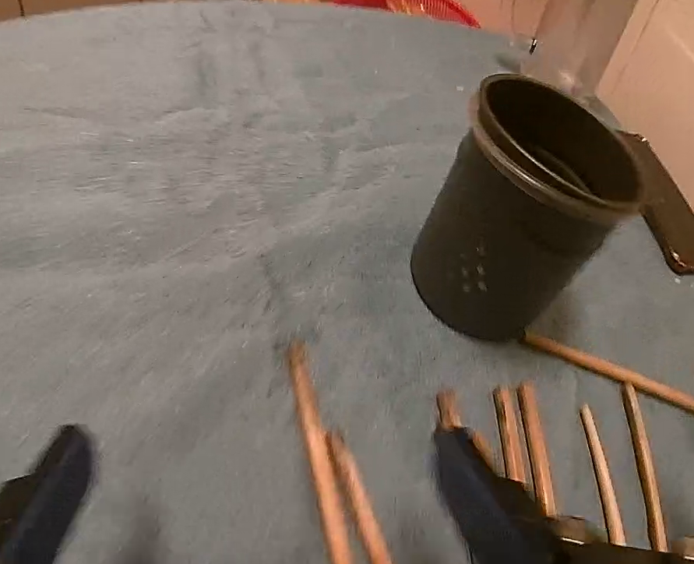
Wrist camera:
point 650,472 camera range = 7.8 in
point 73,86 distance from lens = 10.8 in
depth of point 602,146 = 7.6 in
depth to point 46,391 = 6.3 in
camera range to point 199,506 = 6.0 in
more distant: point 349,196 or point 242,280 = Point 349,196
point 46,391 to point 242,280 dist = 3.9 in
